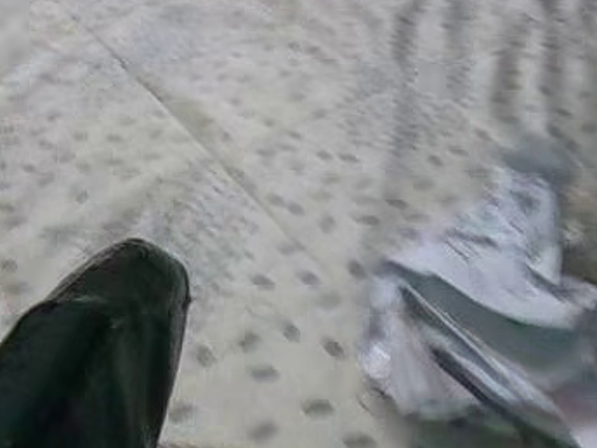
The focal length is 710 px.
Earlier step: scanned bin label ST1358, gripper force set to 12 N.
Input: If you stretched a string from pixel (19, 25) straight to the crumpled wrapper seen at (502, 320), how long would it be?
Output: 15.5 inches.
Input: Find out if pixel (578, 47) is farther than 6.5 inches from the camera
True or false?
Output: True.
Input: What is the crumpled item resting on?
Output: A pale, flat surface with a thin line across it
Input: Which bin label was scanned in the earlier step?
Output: The bin label scanned was ST1358.
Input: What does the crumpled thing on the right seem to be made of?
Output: It looks like thin, shiny plastic or foil.
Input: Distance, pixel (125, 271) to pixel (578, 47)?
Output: 12.3 inches.
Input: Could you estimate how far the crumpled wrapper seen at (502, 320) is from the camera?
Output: 6.6 inches.
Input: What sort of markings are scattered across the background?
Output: Small dark grey spots
